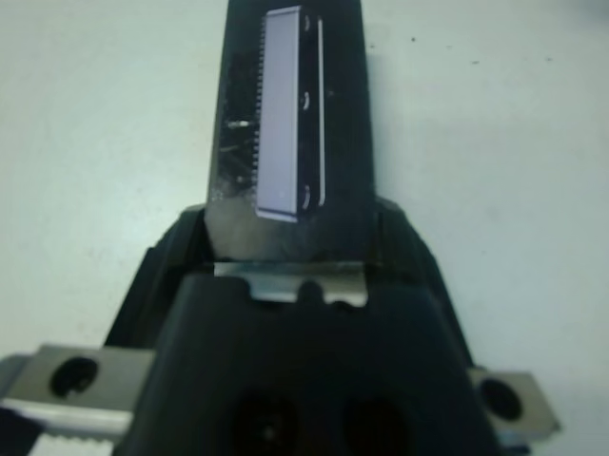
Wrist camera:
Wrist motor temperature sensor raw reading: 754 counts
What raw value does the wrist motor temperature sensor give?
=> 754 counts
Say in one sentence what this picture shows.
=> A black gripper, seen from above, is at a black block-like object with a pale notebook-like picture on it, against a whitish surface.
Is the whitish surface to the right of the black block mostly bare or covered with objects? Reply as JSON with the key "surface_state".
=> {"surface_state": "mostly bare"}
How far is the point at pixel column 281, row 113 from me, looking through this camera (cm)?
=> about 9.9 centimetres
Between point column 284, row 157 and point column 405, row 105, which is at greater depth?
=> point column 405, row 105
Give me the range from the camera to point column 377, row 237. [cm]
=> about 8.8 centimetres
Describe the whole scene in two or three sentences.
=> The camera looks down past a dark gripper with metal pieces on its left and right. Just beyond it is a black block-like object whose top shows a pale strip with a row of small teeth along one edge. The background is a plain whitish surface with a few dark specks.
